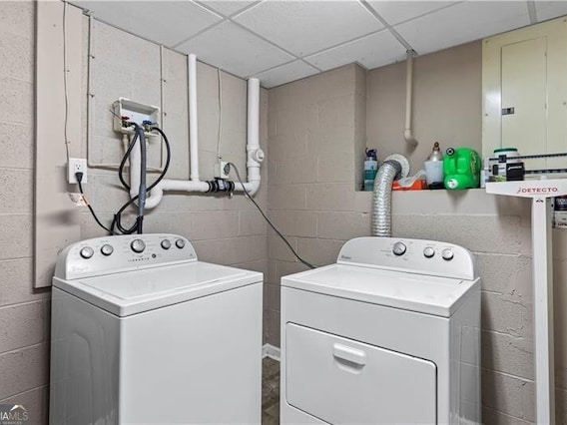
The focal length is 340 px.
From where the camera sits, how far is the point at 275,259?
260cm

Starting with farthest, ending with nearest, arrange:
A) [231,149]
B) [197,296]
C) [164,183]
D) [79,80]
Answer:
[231,149], [164,183], [79,80], [197,296]

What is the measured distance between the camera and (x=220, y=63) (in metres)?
2.20

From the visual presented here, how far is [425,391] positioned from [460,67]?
1.72 m

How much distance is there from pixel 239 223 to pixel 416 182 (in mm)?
1209

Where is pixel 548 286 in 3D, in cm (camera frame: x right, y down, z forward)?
(111, 31, 142)

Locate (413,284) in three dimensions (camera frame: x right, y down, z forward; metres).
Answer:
(0.55, 0.31, 1.44)

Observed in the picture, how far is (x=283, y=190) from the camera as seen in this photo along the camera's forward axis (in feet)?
8.39

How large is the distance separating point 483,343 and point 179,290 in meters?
1.52

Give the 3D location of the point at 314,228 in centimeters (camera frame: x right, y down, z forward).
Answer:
(22, 11, 238)

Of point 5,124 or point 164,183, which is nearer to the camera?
point 5,124

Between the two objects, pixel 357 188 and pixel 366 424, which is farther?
pixel 357 188

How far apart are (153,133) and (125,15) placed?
0.57m

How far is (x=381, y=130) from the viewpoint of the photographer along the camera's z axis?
2242 mm

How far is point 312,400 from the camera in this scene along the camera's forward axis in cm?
144

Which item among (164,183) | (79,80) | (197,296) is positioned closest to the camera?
(197,296)

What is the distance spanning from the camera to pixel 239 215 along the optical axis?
7.98ft

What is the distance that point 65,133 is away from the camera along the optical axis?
5.12ft

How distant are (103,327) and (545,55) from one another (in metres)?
2.26

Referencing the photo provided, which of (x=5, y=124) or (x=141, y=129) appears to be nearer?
(x=5, y=124)

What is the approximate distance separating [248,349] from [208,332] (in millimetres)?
241

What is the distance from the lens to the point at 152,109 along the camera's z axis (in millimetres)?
1881

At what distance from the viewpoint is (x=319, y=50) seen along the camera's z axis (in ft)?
6.59
